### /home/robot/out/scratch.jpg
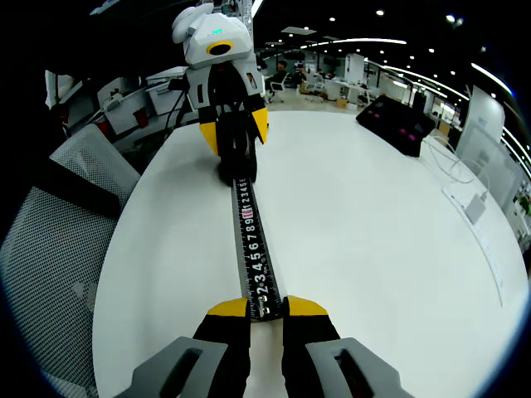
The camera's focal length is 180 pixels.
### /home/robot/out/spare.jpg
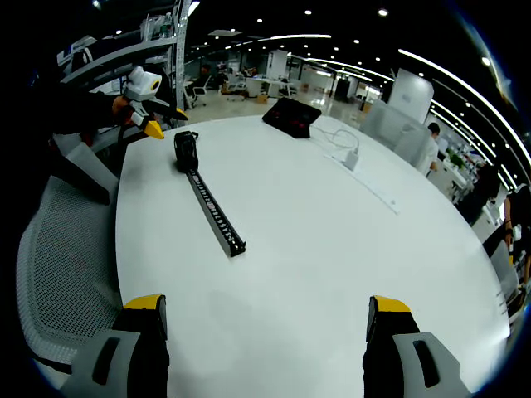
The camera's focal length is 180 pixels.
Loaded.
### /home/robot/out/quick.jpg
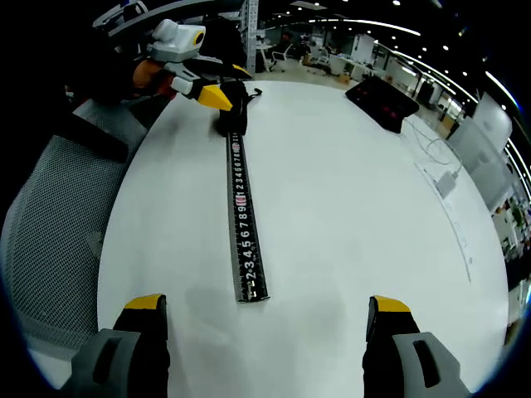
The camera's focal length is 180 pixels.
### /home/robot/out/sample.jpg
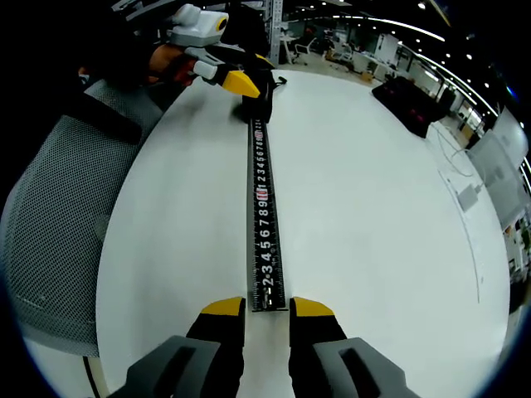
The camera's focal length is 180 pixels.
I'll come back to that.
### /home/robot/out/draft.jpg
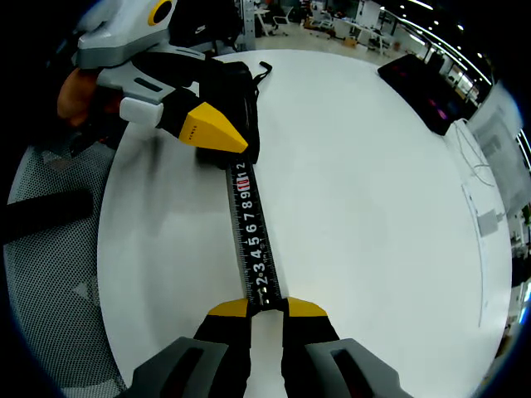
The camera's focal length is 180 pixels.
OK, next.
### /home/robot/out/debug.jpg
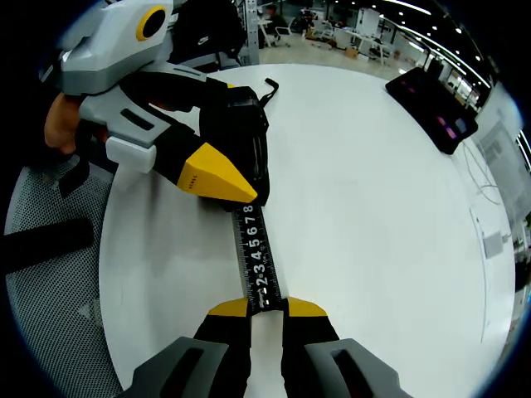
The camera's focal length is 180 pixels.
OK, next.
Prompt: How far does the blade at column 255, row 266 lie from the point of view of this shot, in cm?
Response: 11.4

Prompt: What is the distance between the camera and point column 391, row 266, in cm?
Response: 13.1

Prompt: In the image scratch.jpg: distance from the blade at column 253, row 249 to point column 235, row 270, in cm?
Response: 2.4

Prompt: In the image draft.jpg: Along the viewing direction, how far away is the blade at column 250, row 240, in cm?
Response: 11.9

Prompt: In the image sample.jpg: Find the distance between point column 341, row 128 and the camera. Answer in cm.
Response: 25.2

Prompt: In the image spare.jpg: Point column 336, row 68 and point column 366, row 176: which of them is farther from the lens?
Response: point column 336, row 68

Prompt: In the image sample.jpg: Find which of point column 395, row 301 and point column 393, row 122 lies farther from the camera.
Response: point column 393, row 122

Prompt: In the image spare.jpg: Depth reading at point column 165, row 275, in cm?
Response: 20.4

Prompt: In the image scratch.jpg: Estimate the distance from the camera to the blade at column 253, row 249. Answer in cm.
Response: 14.9

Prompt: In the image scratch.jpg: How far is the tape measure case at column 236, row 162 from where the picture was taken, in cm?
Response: 20.8

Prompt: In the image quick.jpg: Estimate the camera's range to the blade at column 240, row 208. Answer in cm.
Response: 18.0

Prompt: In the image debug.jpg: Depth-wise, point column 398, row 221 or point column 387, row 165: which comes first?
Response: point column 398, row 221

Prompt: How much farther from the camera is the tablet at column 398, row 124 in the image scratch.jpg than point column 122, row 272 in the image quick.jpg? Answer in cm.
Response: 19.7

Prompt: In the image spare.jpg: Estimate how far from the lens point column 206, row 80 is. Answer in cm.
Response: 286.2

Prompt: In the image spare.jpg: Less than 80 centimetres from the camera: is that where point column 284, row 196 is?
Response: yes

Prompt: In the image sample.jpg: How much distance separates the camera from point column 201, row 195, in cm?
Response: 17.5

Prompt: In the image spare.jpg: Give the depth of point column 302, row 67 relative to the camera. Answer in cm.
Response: 415.8

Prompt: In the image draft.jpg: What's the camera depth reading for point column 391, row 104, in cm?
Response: 22.5

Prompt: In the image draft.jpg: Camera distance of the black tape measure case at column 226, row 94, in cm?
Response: 11.0

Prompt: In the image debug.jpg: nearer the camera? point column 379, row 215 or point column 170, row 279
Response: point column 170, row 279

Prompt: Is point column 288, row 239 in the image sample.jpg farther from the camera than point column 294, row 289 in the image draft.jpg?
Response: yes

